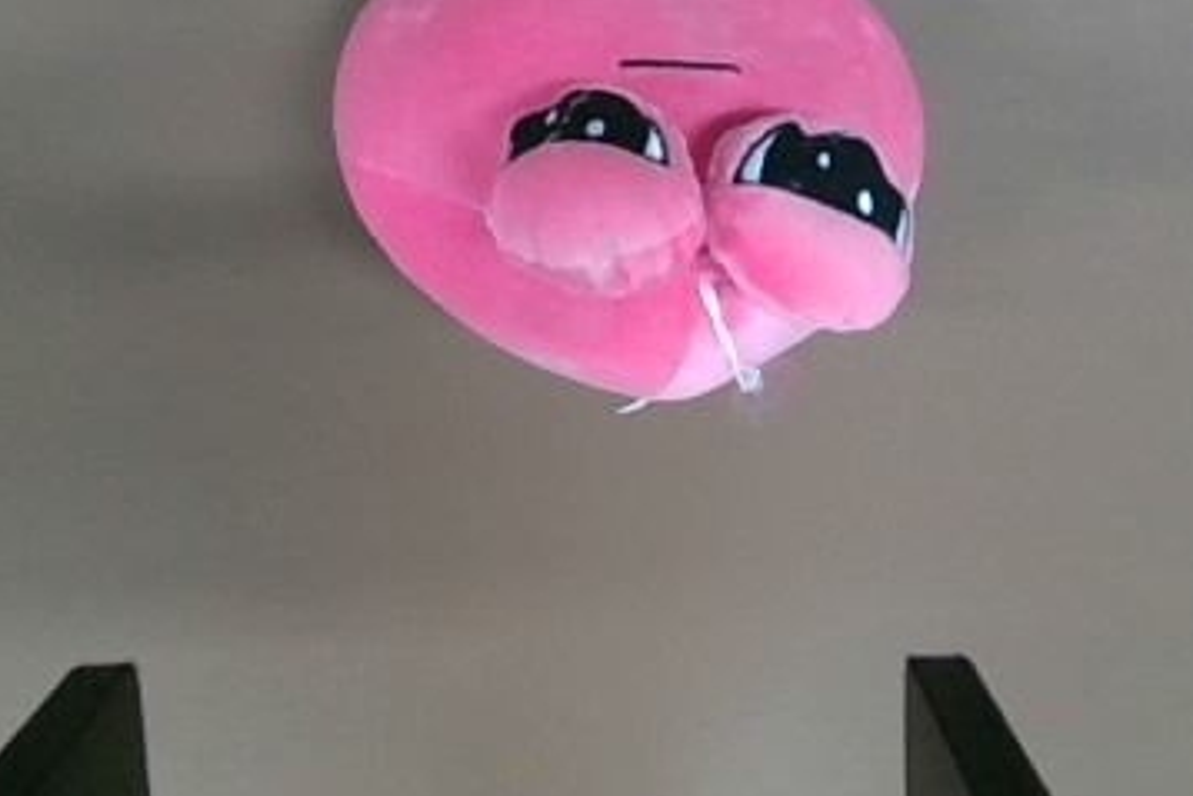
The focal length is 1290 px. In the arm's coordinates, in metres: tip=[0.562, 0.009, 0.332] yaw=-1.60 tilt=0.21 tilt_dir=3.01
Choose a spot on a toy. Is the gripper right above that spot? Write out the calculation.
Toy: at (628, 124)
Spot straight below the gripper: (571, 270)
Offset right in the image ≈ 0.014 m
Offset up in the image ≈ 0.030 m
Image right, in the arm's axes = (cos(yaw), sin(yaw)) = (cos(-1.60), sin(-1.60)) = (-0.029, -1.000)
Image up, in the arm's axes = (-sin(yaw), cos(yaw)) = (1.000, -0.029)
Move = offset right × image right + offset up × image up = 0.014 × (-0.029, -1.000) + 0.030 × (1.000, -0.029) = (0.030, -0.015) m
Goal = tip + move = (0.562, 0.009) + (0.030, -0.015) = (0.592, -0.006) m
Distance to move = √(0.030² + (-0.015)²) = 0.034 m
Lined up (within 0.02 m)? 0.034 ≥ 0.02, so no
